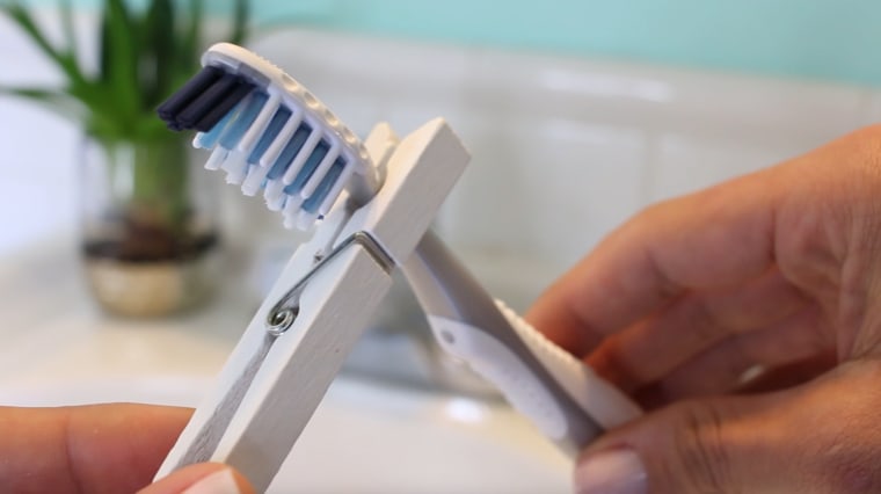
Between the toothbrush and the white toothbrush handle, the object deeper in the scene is the white toothbrush handle.
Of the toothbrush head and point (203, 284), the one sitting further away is point (203, 284).
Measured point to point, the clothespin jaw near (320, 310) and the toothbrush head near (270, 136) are 2.8 cm apart.
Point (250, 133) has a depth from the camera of 22.0 cm.
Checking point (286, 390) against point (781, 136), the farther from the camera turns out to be point (781, 136).
